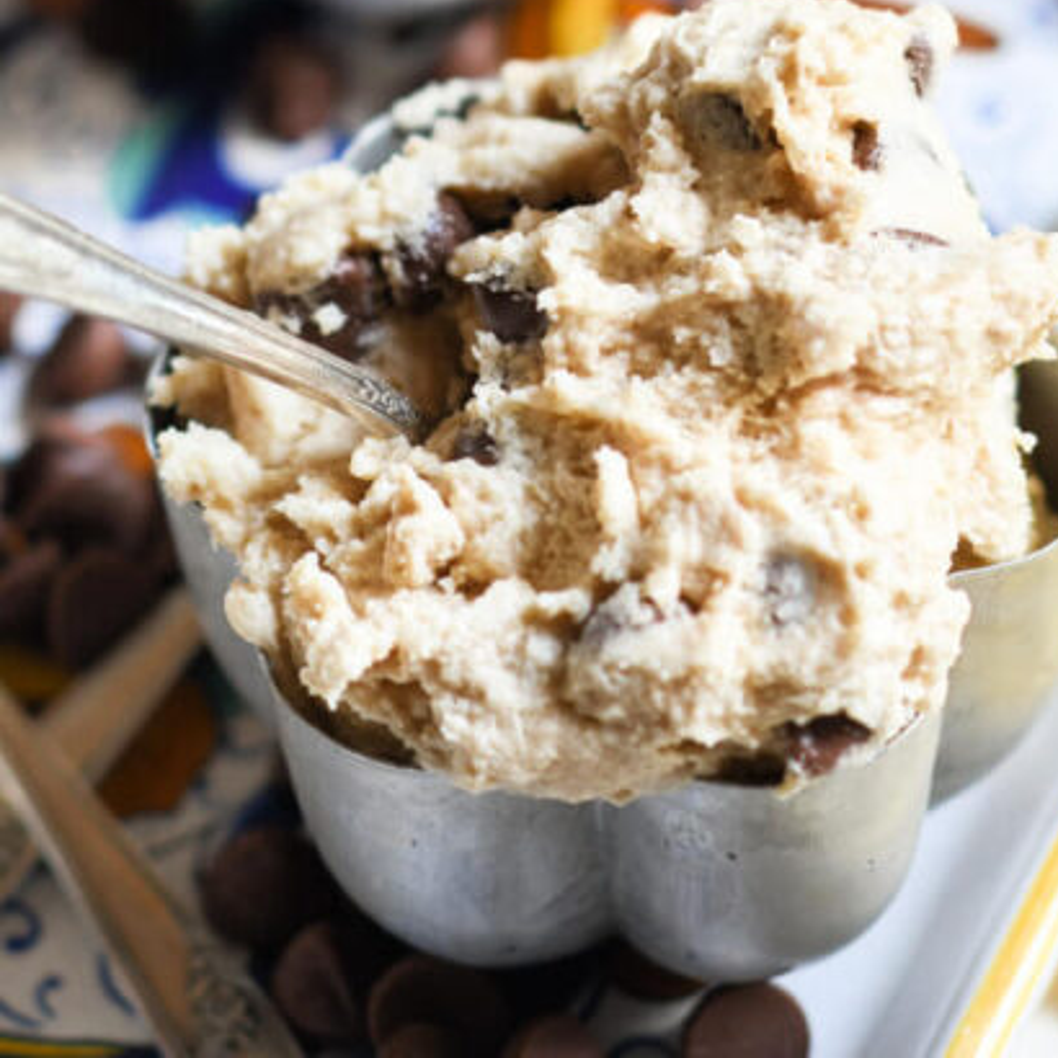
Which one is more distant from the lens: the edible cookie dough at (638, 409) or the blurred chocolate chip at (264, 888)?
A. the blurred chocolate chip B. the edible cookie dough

A

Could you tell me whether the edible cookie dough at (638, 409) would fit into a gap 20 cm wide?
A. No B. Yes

B

